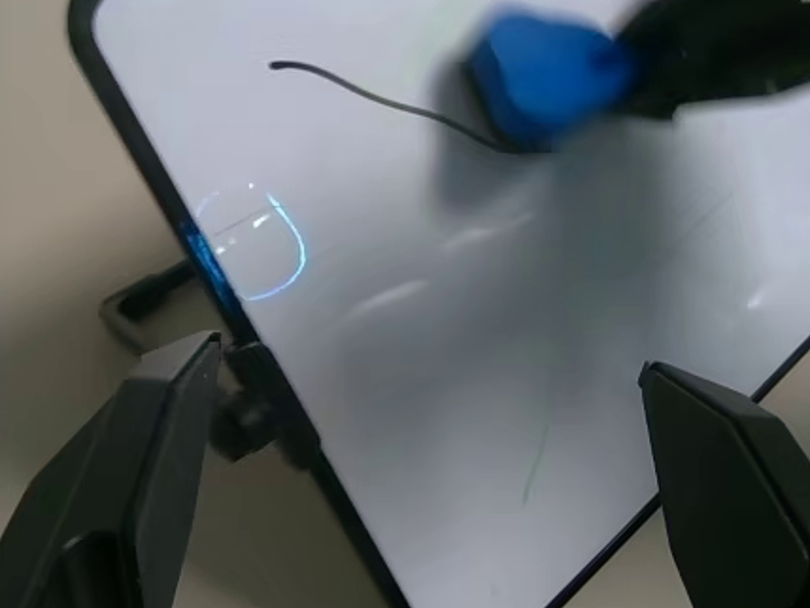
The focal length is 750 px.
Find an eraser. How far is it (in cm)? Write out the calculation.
Pixel: (542, 76)
Edge pixels: (511, 8), (581, 123)
Size in pixels = sqrt((581 - 511)^2 + (123 - 8)^2) = 135 px
Actual size ≈ 3.5 cm
Depth = focal length * actual size / size in pixels = 750 * 3.5 / 135 = 19.4 cm
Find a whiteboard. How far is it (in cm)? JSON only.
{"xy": [654, 280], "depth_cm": 24.5}
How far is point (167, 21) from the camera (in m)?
0.15
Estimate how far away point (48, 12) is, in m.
0.33
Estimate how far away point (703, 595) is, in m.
0.10
